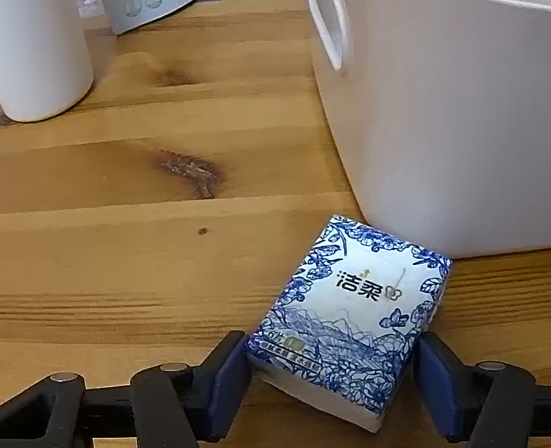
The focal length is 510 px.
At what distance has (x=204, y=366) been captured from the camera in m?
0.118

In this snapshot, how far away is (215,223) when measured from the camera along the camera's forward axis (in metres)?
0.218

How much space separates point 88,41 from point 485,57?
315 millimetres

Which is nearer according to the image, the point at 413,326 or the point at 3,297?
the point at 413,326

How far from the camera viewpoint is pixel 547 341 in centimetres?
16.9

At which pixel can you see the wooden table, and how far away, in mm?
[65, 254], 210 mm

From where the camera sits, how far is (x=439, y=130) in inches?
5.35

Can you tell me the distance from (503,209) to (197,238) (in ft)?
0.405

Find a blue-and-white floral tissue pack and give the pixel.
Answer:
(352,315)

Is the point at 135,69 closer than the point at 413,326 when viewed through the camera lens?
No

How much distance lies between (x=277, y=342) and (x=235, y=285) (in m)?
0.059

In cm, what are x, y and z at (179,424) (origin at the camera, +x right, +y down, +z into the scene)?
(-1.7, 3.5, 8.2)

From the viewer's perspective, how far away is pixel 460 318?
0.179 metres

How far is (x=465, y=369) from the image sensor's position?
10.7 centimetres

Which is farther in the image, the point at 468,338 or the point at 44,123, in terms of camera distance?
the point at 44,123

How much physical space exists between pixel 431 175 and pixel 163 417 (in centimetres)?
10.9

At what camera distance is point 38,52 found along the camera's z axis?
0.247 meters

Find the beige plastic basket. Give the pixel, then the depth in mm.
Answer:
[537, 105], 120 mm

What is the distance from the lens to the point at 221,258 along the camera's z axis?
205mm

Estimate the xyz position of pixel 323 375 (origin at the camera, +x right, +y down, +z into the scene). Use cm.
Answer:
(1.3, 4.1, 13.3)
